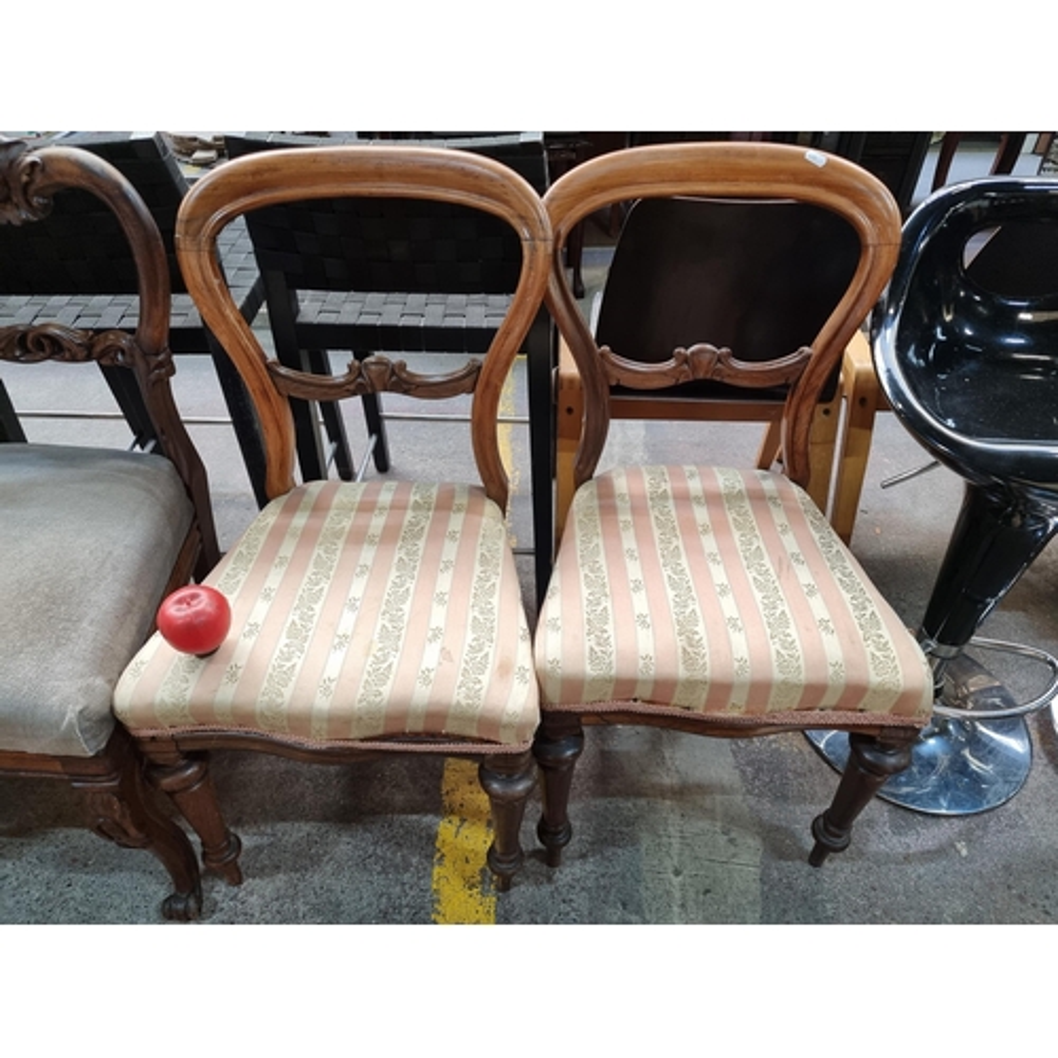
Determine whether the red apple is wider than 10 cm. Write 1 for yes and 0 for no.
0
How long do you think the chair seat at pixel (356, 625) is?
Probably 44.7 cm.
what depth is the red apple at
About 96.3 cm from the camera.
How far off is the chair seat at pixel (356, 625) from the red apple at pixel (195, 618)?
My estimate is 16.8 cm.
